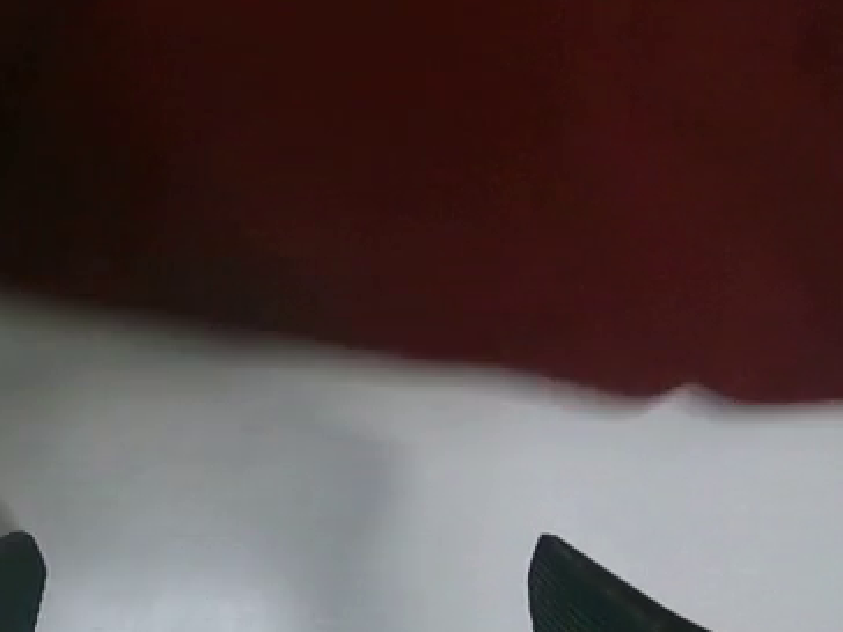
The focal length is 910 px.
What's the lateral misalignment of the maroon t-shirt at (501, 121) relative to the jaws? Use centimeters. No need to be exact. right: 4 centimeters
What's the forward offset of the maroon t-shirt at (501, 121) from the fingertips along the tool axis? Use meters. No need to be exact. ~0.08 meters
